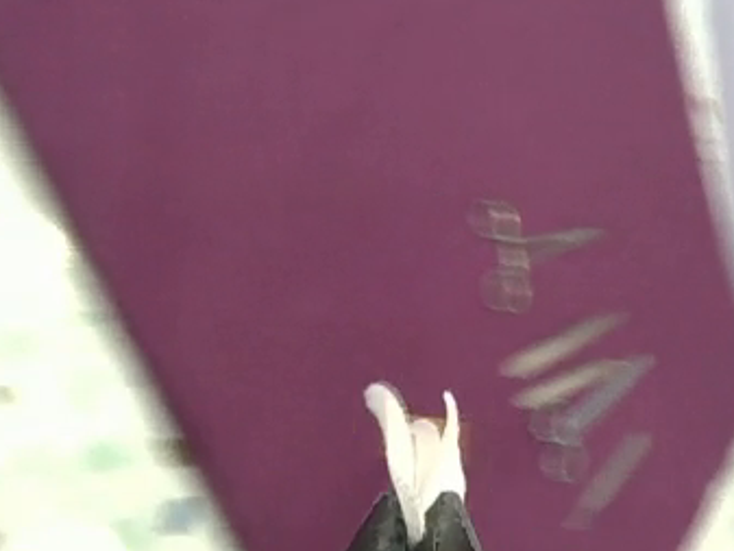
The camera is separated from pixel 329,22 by 0.428 meters.
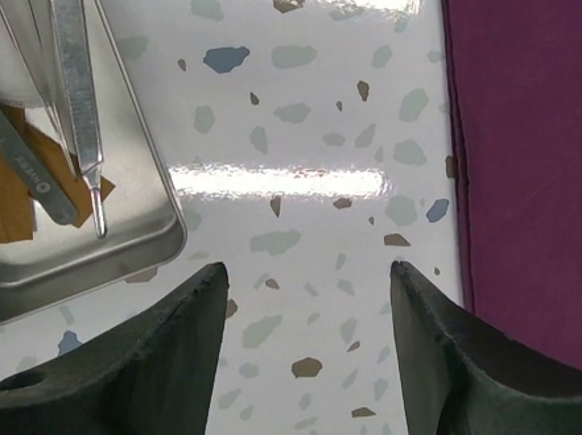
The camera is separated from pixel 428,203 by 0.284 meters.
